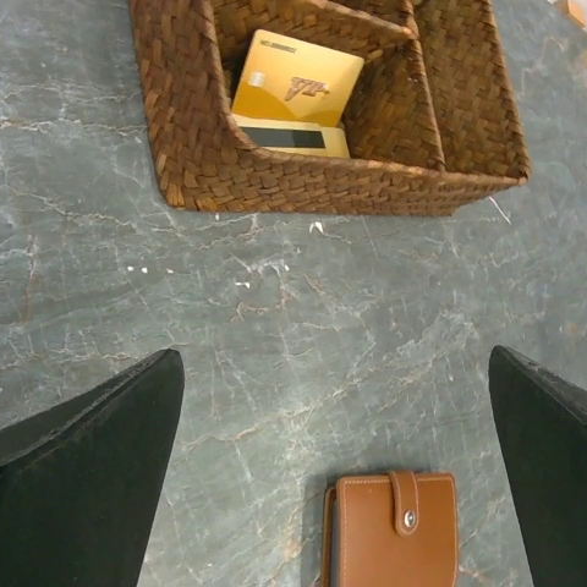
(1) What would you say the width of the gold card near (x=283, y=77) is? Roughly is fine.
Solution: ~48 mm.
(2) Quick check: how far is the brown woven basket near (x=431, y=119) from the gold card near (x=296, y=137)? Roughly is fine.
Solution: ~87 mm.
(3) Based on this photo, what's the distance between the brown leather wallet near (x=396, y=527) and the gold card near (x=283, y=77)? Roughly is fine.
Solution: ~284 mm.
